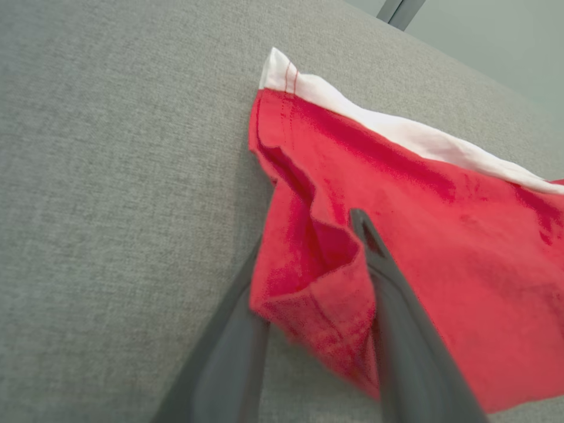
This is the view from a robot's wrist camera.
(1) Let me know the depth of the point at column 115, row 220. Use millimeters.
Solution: about 113 mm
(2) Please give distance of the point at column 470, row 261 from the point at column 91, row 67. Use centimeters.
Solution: about 20.4 cm
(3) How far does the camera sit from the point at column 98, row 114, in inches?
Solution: about 5.0 in
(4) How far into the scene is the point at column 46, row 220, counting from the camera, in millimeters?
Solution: about 106 mm
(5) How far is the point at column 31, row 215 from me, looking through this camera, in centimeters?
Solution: about 10.5 cm
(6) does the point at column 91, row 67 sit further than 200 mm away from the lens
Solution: nope
